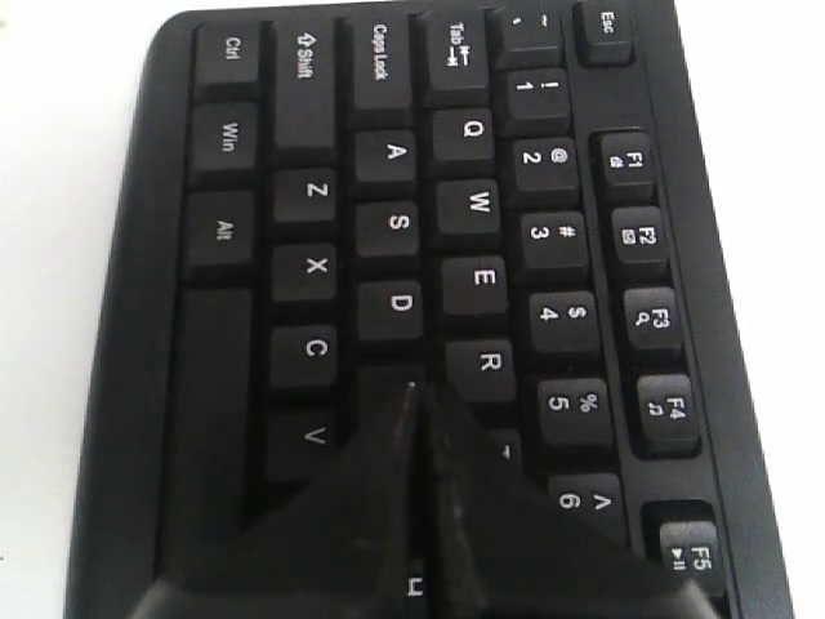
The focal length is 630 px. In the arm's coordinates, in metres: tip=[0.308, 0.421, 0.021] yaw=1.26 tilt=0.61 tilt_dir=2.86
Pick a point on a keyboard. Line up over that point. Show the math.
Keyboard: at (451, 190)
Where the gripper would land: (418, 461)
Gap right in the image ≈ 0.006 m
Gap up in the image ≈ 0.062 m
Image right, in the arm's axes = (cos(yaw), sin(yaw)) = (cos(1.26), sin(1.26)) = (0.306, 0.952)
Image up, in the arm's axes = (-sin(yaw), cos(yaw)) = (-0.952, 0.306)
Move = gap right · image right + gap up · image up = 0.006 · (0.306, 0.952) + 0.062 · (-0.952, 0.306) = (-0.057, 0.025) m
Target = tip + move = (0.308, 0.421) + (-0.057, 0.025) = (0.251, 0.446) m
Distance to move = √((-0.057)² + 0.025²) = 0.062 m
Lined up before the move (within 0.02 m)? 0.062 ≥ 0.02, so no
